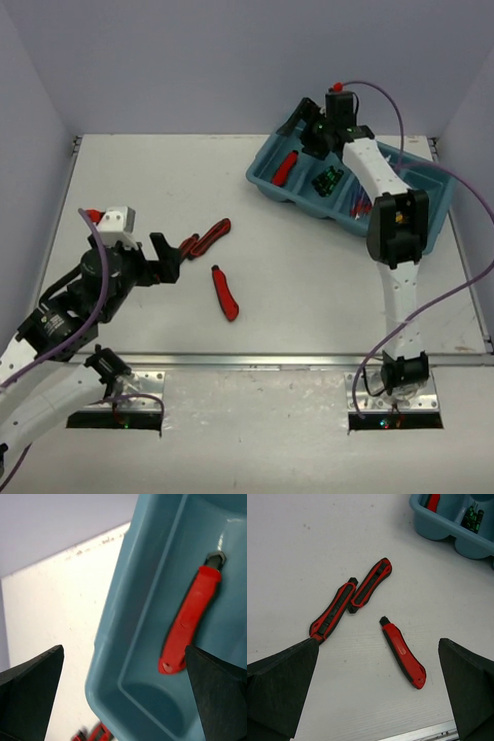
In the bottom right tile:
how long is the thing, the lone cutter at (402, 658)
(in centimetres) 15.6
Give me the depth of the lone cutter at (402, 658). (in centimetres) 39.0
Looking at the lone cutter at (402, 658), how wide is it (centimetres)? 3.2
